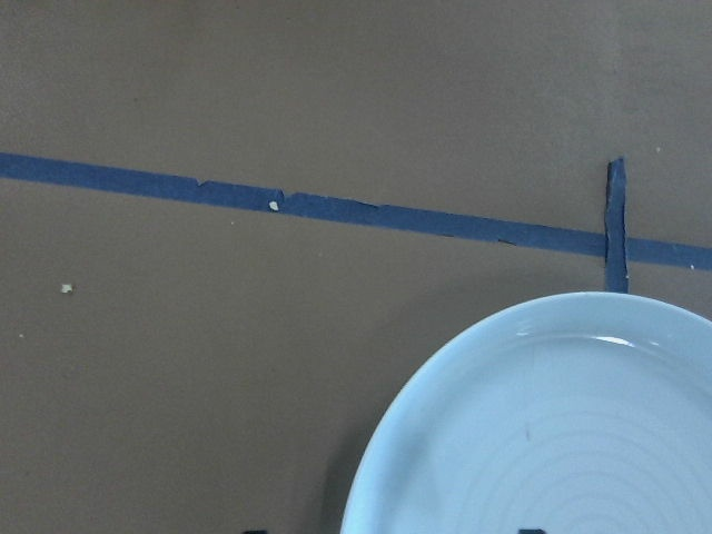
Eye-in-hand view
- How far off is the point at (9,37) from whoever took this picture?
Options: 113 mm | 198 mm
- 198 mm
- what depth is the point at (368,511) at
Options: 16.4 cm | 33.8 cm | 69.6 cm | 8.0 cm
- 16.4 cm
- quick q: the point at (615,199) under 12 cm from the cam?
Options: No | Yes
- No
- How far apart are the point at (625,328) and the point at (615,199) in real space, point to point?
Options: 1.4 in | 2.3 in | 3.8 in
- 2.3 in
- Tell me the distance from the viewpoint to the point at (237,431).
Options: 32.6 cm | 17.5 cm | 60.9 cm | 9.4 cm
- 17.5 cm
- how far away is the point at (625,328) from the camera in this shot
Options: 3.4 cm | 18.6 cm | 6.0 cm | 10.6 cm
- 18.6 cm
